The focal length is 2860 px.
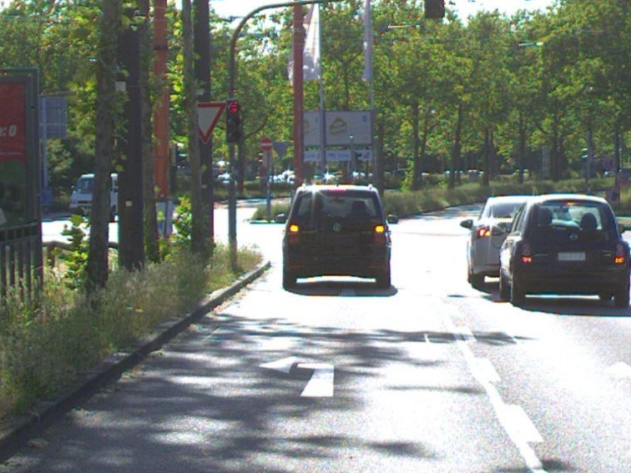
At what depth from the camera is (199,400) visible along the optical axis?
2057 cm

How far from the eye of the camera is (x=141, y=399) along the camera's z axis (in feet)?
67.4

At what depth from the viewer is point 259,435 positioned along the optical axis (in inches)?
705

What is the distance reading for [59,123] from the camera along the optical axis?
3162 cm

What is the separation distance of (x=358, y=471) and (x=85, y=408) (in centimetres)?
347

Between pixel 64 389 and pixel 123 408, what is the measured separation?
0.90m

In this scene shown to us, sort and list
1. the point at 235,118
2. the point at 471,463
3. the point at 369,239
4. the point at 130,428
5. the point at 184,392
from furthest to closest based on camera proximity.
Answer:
1. the point at 235,118
2. the point at 369,239
3. the point at 184,392
4. the point at 130,428
5. the point at 471,463

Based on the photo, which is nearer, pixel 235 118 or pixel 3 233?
pixel 3 233

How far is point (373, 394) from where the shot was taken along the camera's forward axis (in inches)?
855

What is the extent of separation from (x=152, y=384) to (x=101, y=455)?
19.8 ft

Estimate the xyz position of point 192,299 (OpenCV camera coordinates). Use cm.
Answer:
(-131, 67, 3054)

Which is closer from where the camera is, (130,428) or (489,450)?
(489,450)

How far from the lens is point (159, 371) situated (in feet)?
76.0

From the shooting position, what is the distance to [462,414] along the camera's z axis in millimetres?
19622

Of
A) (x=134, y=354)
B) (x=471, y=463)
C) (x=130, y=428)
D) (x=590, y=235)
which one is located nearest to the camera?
(x=471, y=463)

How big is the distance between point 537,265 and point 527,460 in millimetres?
22964

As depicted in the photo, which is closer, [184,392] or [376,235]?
[184,392]

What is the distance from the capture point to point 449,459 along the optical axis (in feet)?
54.2

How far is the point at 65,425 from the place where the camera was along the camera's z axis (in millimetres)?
17549

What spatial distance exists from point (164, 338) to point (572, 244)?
13.6 metres

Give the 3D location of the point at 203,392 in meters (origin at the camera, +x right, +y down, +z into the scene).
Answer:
(-0.84, 1.16, 21.52)

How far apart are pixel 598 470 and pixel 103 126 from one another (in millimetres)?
15195

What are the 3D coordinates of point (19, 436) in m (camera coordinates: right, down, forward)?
(-1.65, 1.11, 16.05)
